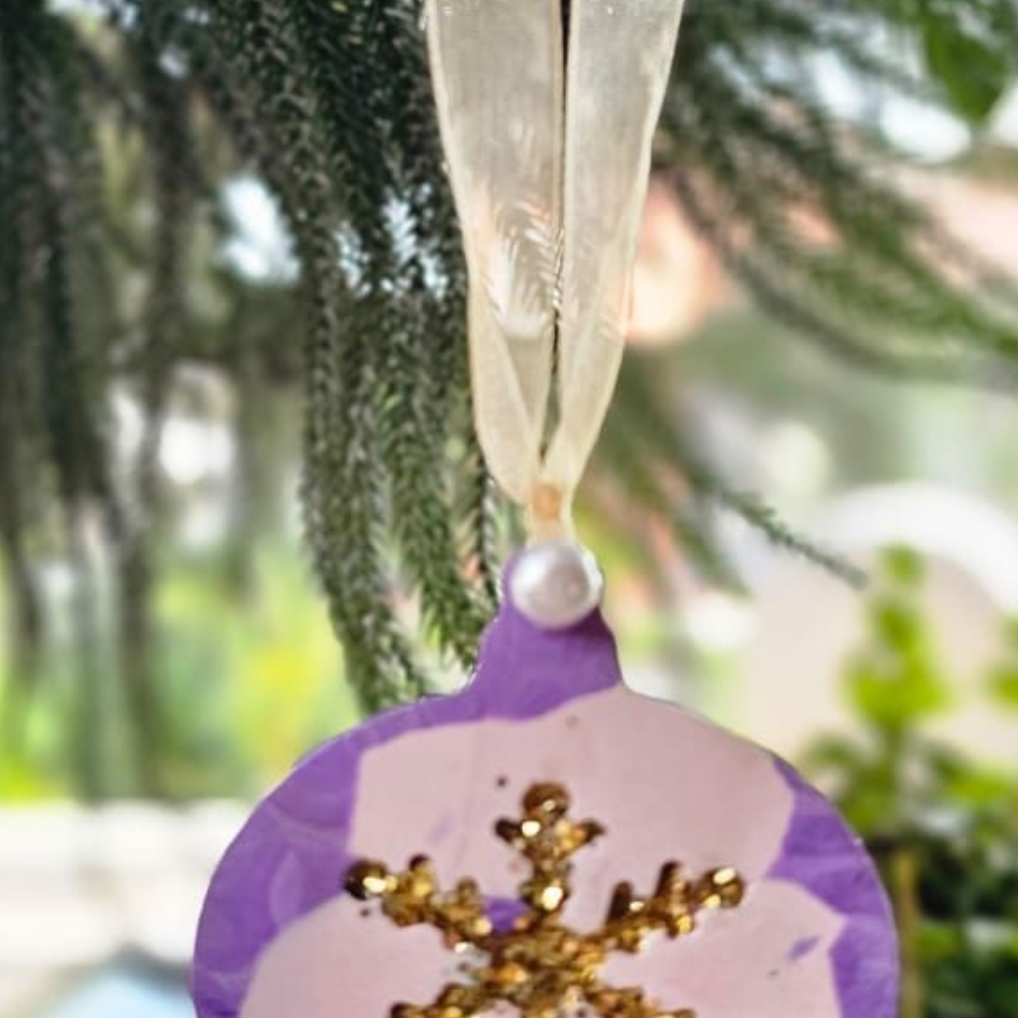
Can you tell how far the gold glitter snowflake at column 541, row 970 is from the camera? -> 0.313 meters
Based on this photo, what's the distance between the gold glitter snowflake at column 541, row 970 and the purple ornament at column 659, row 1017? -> 0.014 meters
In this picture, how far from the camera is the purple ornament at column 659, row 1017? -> 0.316 meters
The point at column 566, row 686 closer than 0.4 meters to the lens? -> yes
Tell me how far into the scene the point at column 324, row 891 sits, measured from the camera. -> 0.314 meters
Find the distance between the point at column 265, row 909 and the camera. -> 0.313 meters
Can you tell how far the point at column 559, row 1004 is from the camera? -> 0.313 meters
